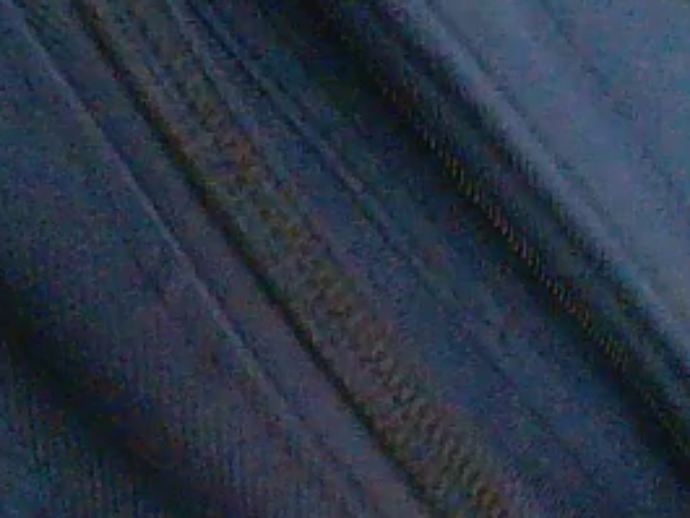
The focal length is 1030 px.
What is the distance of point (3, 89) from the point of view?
0.083 meters

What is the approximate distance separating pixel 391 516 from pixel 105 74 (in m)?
0.050

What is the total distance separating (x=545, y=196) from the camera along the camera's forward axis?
0.435ft

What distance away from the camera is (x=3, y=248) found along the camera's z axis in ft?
0.278

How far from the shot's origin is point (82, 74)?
88 mm

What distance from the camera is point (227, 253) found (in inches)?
3.66

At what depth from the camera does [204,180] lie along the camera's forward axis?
9.3 centimetres

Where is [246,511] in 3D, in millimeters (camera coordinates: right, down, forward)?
(-9, 24, 94)

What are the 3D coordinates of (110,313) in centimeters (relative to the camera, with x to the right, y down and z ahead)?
(-2.0, 0.5, 8.8)

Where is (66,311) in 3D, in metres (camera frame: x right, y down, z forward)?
(-0.024, 0.004, 0.087)

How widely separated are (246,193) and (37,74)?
0.021 metres

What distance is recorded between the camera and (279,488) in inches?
3.72

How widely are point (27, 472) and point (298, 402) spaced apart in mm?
25

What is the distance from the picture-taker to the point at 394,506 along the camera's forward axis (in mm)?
100

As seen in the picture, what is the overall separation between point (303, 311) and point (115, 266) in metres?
0.019

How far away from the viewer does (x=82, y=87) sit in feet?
0.288
